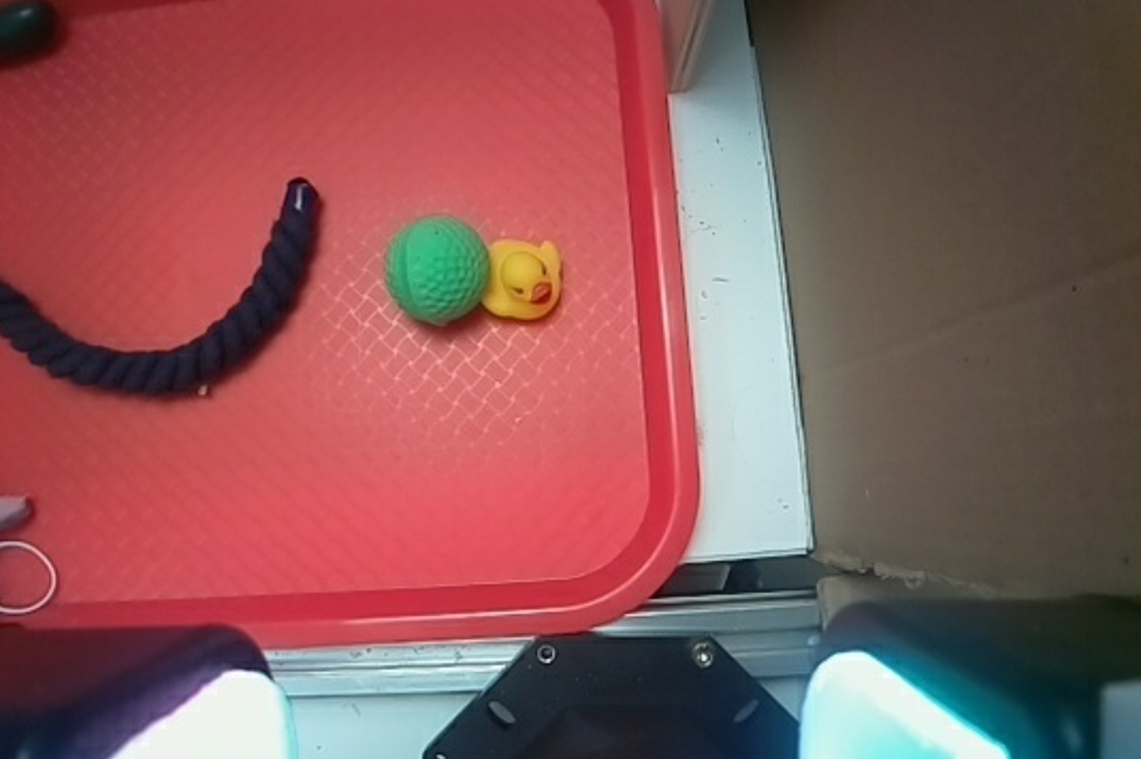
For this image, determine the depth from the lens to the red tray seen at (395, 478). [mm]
290 mm.
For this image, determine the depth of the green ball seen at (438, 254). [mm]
261 mm.
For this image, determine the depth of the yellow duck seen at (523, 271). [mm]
269 mm.
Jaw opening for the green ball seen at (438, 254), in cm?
4 cm.
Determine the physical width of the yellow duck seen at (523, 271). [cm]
3 cm.
